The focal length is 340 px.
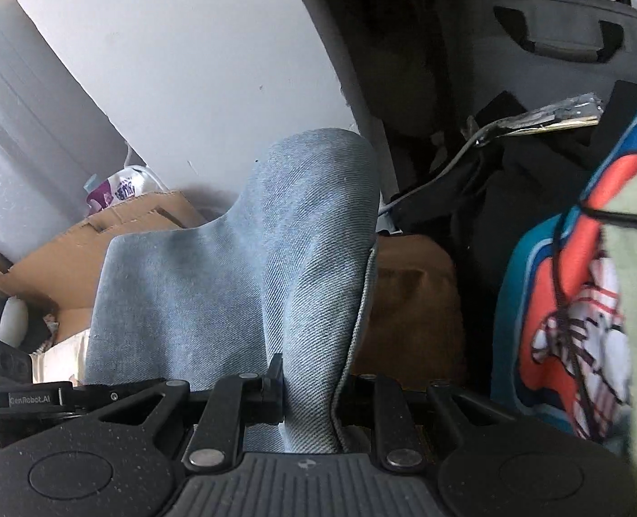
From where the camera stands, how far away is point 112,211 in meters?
0.440

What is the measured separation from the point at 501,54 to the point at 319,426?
1.556 feet

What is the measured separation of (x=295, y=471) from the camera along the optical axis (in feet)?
0.169

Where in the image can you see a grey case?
(552, 34)

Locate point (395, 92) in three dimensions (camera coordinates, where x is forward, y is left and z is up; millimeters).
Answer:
(489, -125, 271)

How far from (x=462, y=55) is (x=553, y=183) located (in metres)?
0.235

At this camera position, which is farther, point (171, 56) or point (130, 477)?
point (171, 56)

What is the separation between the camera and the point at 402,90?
48.4 centimetres

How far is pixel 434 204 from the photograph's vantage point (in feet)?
1.162

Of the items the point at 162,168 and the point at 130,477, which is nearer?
the point at 130,477

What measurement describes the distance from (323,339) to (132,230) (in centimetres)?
36.1

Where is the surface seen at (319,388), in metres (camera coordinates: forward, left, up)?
(0.092, 0.000, -0.038)

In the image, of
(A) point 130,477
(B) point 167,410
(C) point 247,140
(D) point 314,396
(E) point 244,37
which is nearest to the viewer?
(A) point 130,477

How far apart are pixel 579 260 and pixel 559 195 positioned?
197 mm

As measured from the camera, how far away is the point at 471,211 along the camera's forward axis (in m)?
0.321

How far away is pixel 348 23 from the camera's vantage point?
40.1 centimetres

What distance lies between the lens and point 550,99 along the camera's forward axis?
33.8 centimetres

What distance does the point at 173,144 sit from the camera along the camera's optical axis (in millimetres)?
324
